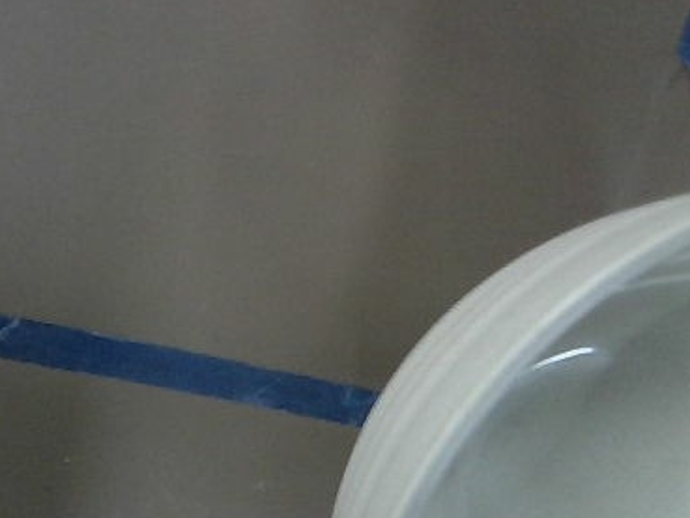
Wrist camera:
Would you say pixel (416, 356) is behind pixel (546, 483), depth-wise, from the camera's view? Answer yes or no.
no

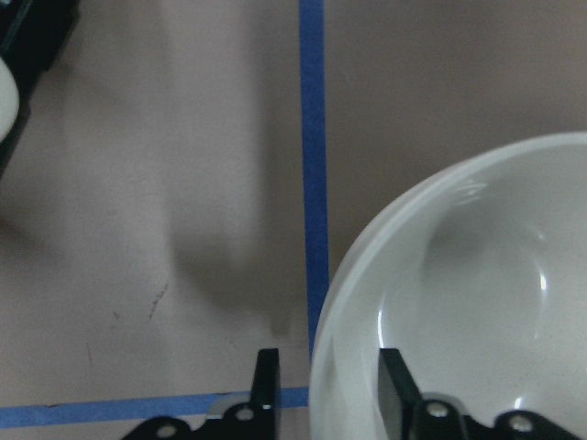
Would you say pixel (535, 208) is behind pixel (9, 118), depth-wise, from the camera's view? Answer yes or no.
yes

